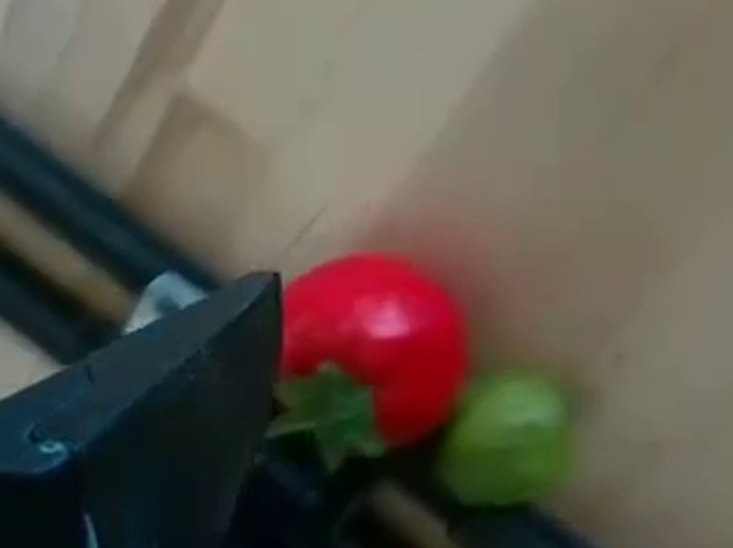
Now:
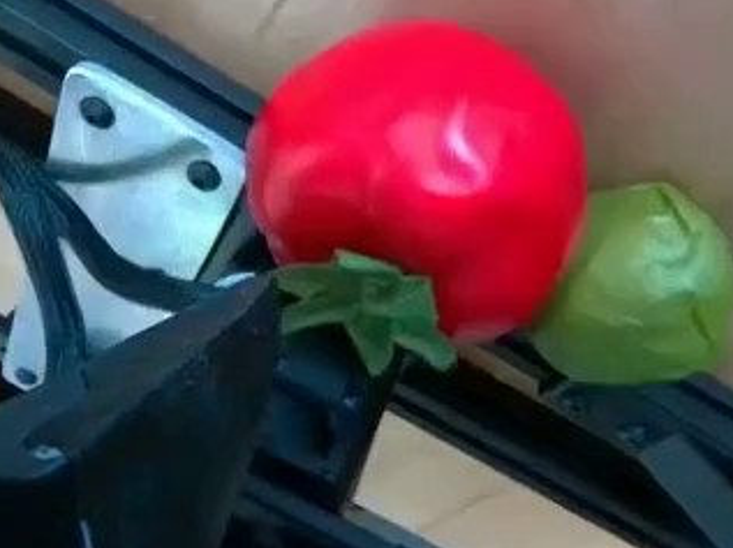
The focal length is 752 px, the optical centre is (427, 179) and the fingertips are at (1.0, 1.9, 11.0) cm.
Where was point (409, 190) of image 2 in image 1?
[362, 335]
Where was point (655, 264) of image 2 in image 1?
[516, 407]
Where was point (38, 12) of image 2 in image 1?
[136, 245]
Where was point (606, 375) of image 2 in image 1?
[490, 495]
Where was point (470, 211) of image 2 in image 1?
[397, 347]
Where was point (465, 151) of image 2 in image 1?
[396, 315]
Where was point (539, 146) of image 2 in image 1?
[438, 318]
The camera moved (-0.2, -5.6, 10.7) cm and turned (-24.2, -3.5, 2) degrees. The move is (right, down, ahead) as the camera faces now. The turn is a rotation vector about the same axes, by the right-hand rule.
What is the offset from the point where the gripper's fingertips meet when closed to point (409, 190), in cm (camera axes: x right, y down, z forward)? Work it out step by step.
Match in image 1: (362, 335)
Lens distortion: small
Without the rotation = (362, 335) rotated by (24.2, 3.5, -2) degrees = (409, 14)
Parallax in y = 14 - 190 = -176 px
Pixels from centre = 14 - 179 = -165 px
Depth = (focal length * move down - pixels from centre * move ahead) / parallax = (752 * (-5.6) - (-165) * 10.7) / (-176) = (-4211.2 - (-1765.5)) / (-176) = -2445.7 / (-176) = 13.9 cm
Right of the camera = (x - centre x) * depth / focal length = (409 - 427) * 13.9 / 752 = -0.3 cm
Down from the camera = (y - centre y) * depth / focal length = (190 - 179) * 13.9 / 752 = 0.2 cm
Offset = (right, down, depth) - fingertips = (-0.3, 0.2, 13.9) - (1.0, 1.9, 11.0) = (-1.3, -1.7, 2.9) cm
If I closed now, would that point be between the fingertips? no
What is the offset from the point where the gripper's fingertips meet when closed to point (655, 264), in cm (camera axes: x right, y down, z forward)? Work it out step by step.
Match in image 1: (516, 407)
Lens distortion: small
Without the rotation = (516, 407) rotated by (24.2, 3.5, -2) degrees = (562, 79)
Parallax in y = 79 - 264 = -185 px
Pixels from centre = 79 - 179 = -100 px
Depth = (focal length * move down - pixels from centre * move ahead) / parallax = (752 * (-5.6) - (-100) * 10.7) / (-185) = (-4211.2 - (-1070)) / (-185) = -3141.2 / (-185) = 17.0 cm
Right of the camera = (x - centre x) * depth / focal length = (655 - 427) * 17.0 / 752 = 5.2 cm
Down from the camera = (y - centre y) * depth / focal length = (264 - 179) * 17.0 / 752 = 1.9 cm
Offset = (right, down, depth) - fingertips = (5.2, 1.9, 17.0) - (1.0, 1.9, 11.0) = (4.2, 0.0, 6.0) cm
If I closed now, would that point be between the fingertips? no
